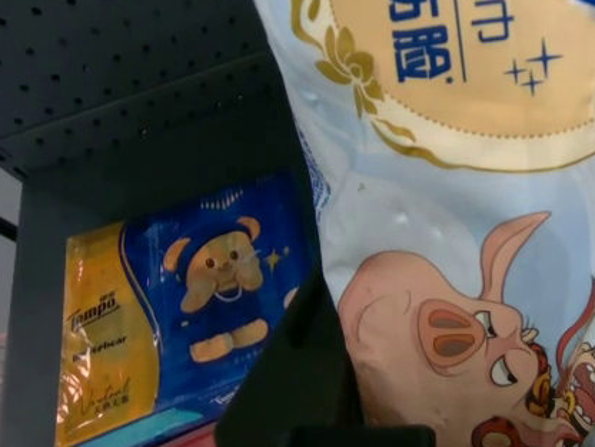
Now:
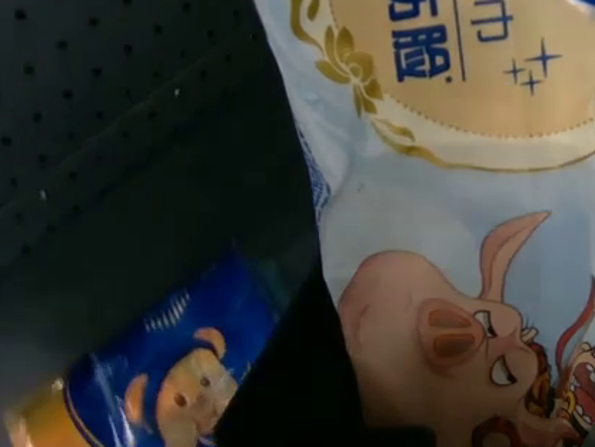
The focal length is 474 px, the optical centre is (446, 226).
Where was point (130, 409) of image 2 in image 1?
[168, 260]
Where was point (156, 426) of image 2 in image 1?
[185, 277]
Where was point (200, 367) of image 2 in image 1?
[234, 244]
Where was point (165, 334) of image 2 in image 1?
[214, 214]
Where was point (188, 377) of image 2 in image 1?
[221, 249]
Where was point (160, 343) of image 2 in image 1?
[209, 219]
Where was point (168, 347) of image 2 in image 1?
[213, 224]
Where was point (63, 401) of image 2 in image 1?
[117, 242]
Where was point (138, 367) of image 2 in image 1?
[184, 232]
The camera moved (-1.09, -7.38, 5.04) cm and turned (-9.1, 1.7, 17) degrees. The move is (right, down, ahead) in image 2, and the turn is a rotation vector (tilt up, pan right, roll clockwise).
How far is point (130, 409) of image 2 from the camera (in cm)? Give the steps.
In image 1: (168, 260)
Lens distortion: small
Without the rotation = (168, 260) rotated by (9.1, -1.7, -17) degrees = (164, 268)
Disparity in y = 268 − 409 = -141 px
Pixels from centre = 268 − 226 = 42 px
Depth = (focal length × move down − pixels from centre × move ahead) ÷ disparity = (474 × (-7.38) − 42 × 5.04) ÷ (-141) = (-3498.12 − 211.68) ÷ (-141) = -3709.8 ÷ (-141) = 26.3 cm
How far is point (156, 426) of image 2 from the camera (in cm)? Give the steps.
In image 1: (185, 277)
Lens distortion: small
Without the rotation = (185, 277) rotated by (9.1, -1.7, -17) degrees = (187, 279)
Disparity in y = 279 − 426 = -147 px
Pixels from centre = 279 − 226 = 53 px
Depth = (focal length × move down − pixels from centre × move ahead) ÷ disparity = (474 × (-7.38) − 53 × 5.04) ÷ (-147) = (-3498.12 − 267.12) ÷ (-147) = -3765.24 ÷ (-147) = 25.6 cm
